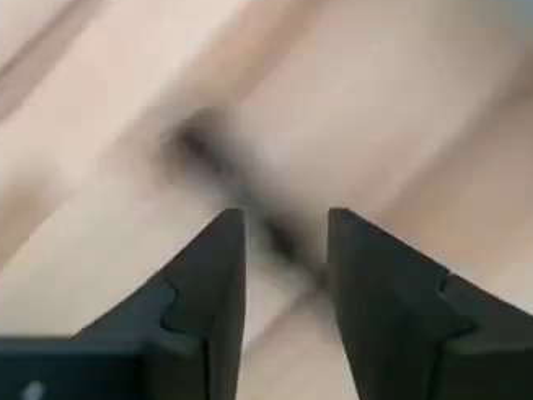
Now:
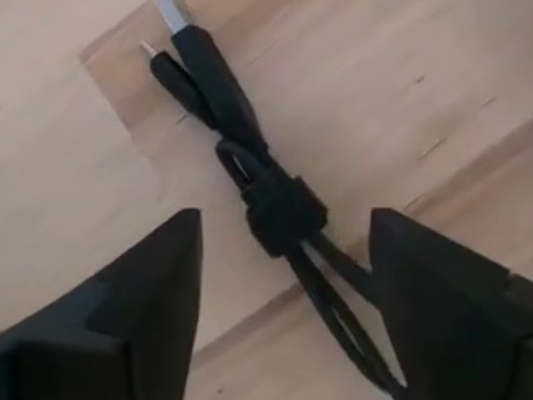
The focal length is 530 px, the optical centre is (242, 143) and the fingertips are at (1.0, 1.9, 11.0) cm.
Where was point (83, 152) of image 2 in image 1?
[122, 226]
